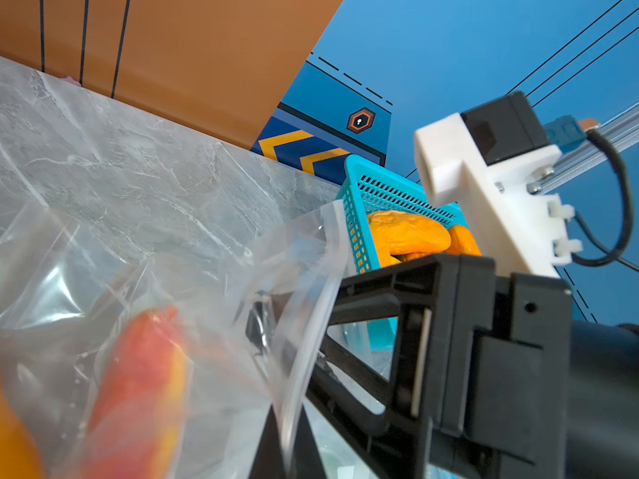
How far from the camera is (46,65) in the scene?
32.9 cm

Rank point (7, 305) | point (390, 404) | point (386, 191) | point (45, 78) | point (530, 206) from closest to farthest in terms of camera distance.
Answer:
1. point (390, 404)
2. point (530, 206)
3. point (7, 305)
4. point (45, 78)
5. point (386, 191)

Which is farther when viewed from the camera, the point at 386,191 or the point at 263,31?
the point at 386,191

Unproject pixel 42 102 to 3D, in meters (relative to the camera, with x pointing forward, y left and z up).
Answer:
(0.296, 0.294, 0.137)

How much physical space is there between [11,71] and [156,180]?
0.174 meters

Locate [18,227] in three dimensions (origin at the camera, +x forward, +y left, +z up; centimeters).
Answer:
(23.5, 25.7, 1.0)

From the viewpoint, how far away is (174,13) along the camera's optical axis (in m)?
0.321

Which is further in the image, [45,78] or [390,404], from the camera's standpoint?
[45,78]

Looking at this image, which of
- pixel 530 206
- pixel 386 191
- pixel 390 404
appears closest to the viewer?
pixel 390 404

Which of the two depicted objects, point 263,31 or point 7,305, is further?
point 263,31

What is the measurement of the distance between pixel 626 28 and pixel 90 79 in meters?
0.724

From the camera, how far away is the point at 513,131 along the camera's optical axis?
13.8 cm

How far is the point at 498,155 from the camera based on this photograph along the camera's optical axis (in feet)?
0.452

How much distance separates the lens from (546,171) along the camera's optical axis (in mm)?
137

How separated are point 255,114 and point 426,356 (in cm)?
43.3

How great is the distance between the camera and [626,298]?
23.67 inches

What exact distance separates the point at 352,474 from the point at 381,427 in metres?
0.284

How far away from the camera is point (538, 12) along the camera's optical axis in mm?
423

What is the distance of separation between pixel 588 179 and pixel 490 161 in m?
0.711

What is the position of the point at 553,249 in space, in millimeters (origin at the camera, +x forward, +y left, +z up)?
(136, -95, -4)

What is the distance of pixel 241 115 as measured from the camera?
0.445 metres

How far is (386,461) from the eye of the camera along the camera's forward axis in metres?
0.091

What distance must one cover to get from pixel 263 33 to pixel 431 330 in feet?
1.258
